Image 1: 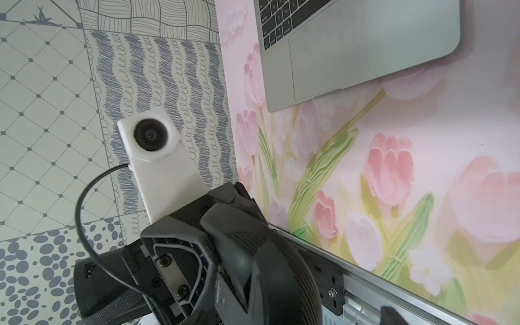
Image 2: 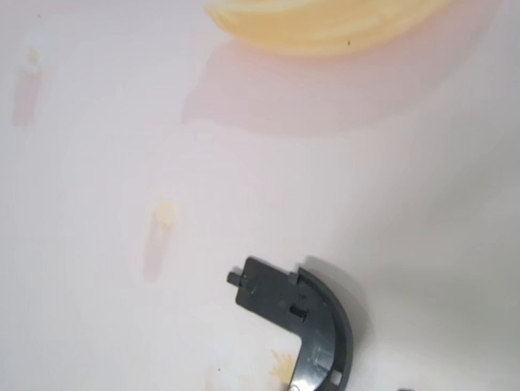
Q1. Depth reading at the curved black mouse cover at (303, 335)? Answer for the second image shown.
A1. Estimated at 13.6 cm.

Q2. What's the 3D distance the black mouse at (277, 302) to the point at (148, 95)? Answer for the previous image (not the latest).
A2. It comes to 60.9 cm.

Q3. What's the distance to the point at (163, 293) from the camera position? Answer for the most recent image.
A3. That's 17.0 cm.

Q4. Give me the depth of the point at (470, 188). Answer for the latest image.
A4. Roughly 11.0 cm.

